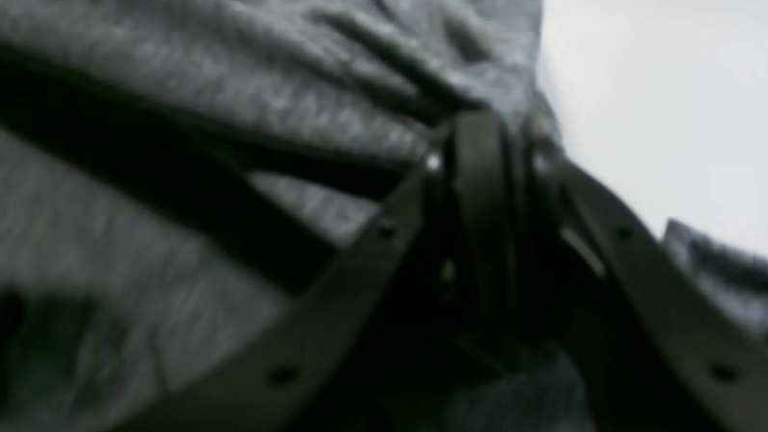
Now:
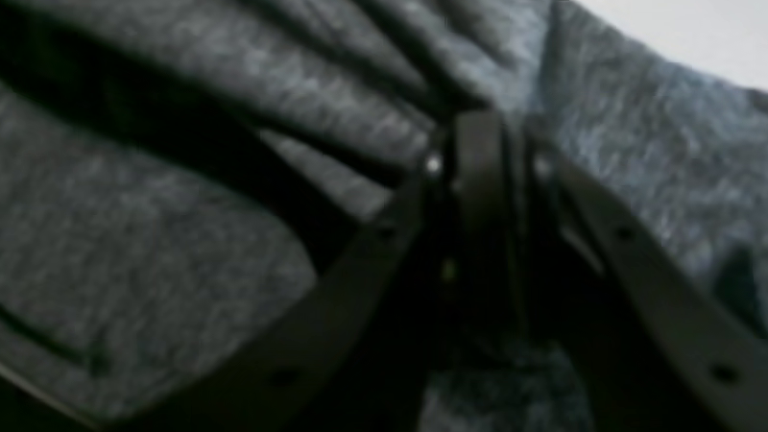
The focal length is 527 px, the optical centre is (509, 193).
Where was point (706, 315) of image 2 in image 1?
on the gripper
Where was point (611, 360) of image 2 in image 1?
on the gripper
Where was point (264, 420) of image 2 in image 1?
on the gripper
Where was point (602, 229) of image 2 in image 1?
on the gripper
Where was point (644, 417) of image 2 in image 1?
on the gripper
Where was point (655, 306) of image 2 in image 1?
on the gripper
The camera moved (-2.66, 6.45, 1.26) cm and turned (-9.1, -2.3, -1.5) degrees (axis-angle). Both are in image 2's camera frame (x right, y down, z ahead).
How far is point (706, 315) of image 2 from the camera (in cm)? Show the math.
In image 1: it moves with the camera, so can't triangulate
Depth ≈ 6.7 cm
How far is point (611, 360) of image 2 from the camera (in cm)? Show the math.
In image 1: it moves with the camera, so can't triangulate
Depth ≈ 7.8 cm
